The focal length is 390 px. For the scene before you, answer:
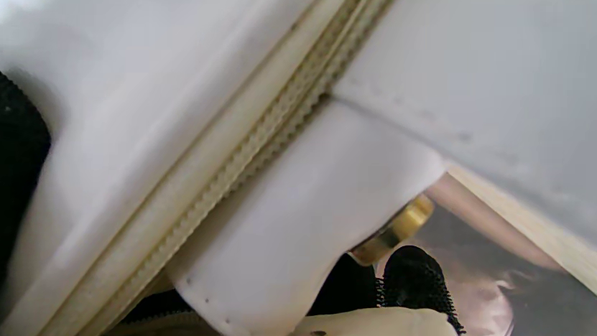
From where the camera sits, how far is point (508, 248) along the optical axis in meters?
0.483

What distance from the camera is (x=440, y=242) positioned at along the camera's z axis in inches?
18.56

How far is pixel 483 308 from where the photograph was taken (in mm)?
478

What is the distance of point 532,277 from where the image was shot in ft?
1.595

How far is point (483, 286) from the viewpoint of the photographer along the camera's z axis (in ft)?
1.569

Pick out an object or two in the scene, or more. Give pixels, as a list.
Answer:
- zipper [242, 149]
